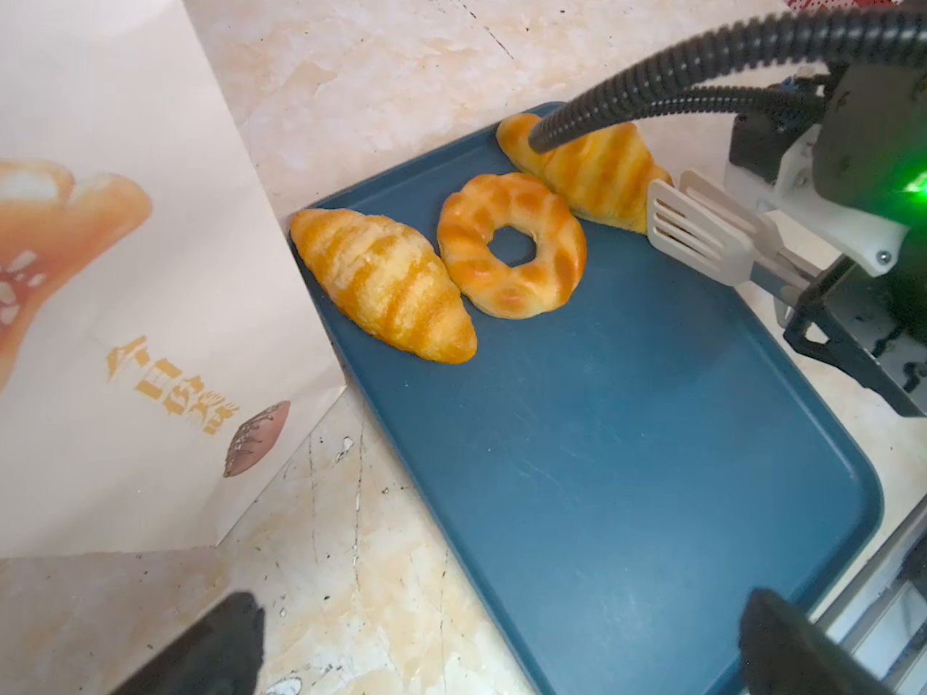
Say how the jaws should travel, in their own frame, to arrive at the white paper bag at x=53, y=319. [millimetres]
left 99, then up 42, then forward 40
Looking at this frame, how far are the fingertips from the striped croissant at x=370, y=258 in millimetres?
227
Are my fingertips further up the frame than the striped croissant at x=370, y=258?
no
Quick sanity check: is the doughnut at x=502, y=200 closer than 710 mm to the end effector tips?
yes
